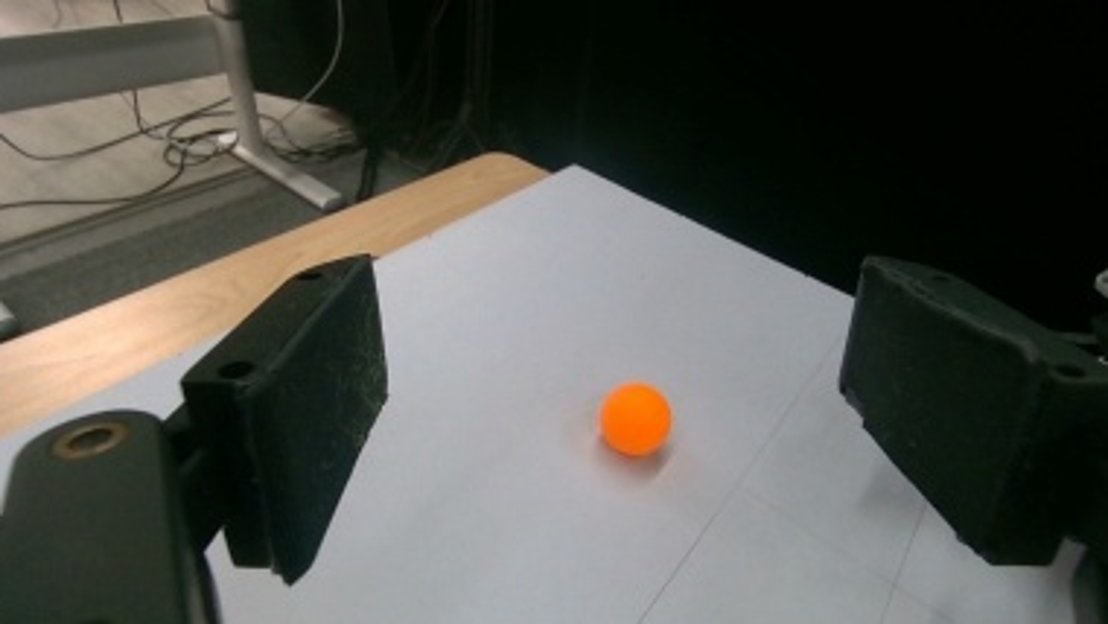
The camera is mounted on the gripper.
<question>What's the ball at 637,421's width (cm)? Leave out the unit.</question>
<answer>4.0</answer>
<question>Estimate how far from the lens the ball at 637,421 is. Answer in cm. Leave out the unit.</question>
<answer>34.1</answer>
